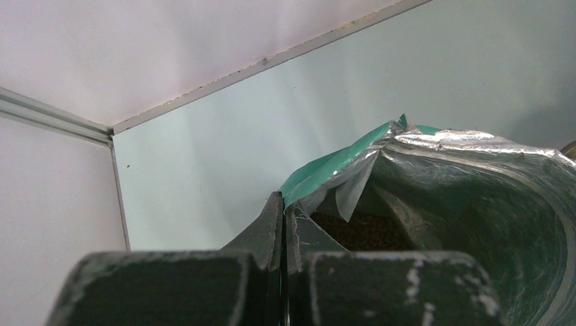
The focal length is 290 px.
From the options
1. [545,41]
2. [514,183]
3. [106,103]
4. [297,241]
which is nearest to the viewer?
[297,241]

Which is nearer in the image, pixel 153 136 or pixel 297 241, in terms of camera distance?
pixel 297 241

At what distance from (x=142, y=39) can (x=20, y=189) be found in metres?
0.29

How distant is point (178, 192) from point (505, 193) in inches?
19.86

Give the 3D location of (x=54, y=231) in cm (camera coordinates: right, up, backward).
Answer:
(-37.5, -10.9, -46.0)

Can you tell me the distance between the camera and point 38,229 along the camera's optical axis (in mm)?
438

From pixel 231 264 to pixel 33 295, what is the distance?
0.54 meters

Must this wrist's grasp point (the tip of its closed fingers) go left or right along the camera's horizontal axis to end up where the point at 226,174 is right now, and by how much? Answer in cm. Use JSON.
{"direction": "left", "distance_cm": 11.1}

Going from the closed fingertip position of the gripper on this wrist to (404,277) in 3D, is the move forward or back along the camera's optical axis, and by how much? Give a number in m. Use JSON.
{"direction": "back", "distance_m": 0.117}

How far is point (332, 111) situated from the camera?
1.642 ft

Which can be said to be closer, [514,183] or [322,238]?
[322,238]

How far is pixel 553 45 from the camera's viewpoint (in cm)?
44.0

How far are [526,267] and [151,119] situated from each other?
0.61 meters

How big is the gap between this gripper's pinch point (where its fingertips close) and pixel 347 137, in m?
0.35

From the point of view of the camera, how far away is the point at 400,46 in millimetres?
495

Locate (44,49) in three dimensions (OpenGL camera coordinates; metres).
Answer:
(-0.339, 0.157, -0.400)

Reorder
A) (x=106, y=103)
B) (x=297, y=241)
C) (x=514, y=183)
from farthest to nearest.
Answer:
(x=106, y=103)
(x=514, y=183)
(x=297, y=241)

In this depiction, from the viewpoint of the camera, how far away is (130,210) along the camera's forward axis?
0.55 m

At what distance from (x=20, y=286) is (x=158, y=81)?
1.201ft

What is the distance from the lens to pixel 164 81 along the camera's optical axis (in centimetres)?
53.3

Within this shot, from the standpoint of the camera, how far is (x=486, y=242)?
164 millimetres

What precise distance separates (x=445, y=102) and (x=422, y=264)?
0.50 m

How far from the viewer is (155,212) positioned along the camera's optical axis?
0.54 meters

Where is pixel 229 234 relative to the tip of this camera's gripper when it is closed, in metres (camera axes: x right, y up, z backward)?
(-0.101, -0.104, -0.351)

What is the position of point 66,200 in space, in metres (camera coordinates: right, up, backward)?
(-0.385, -0.064, -0.499)

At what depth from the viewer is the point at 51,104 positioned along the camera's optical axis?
0.50 meters

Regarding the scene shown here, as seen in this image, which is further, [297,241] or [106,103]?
[106,103]
